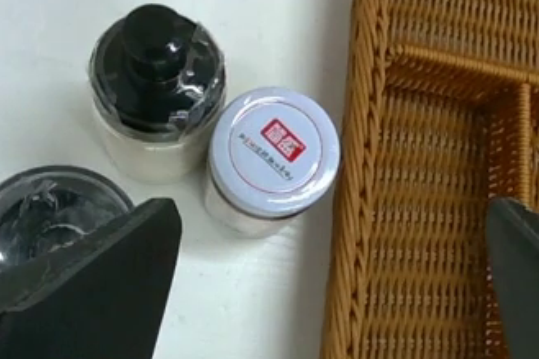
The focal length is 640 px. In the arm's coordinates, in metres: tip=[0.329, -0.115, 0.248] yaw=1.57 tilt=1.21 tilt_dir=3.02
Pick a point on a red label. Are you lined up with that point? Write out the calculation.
Red label: at (276, 133)
Spot straight below the gripper: (222, 292)
Error right in the image ≈ 0.011 m
Error up in the image ≈ 0.066 m
Image right, in the arm's axes = (cos(yaw), sin(yaw)) = (cos(1.57), sin(1.57)) = (0.001, 1.000)
Image up, in the arm's axes = (-sin(yaw), cos(yaw)) = (-1.000, 0.001)
Move = error right × image right + error up × image up = 0.011 × (0.001, 1.000) + 0.066 × (-1.000, 0.001) = (-0.066, 0.011) m
Target = tip + move = (0.329, -0.115) + (-0.066, 0.011) = (0.263, -0.104) m
Distance to move = √((-0.066)² + 0.011²) = 0.067 m
Lined up (within 0.02 m)? 0.067 ≥ 0.02, so no
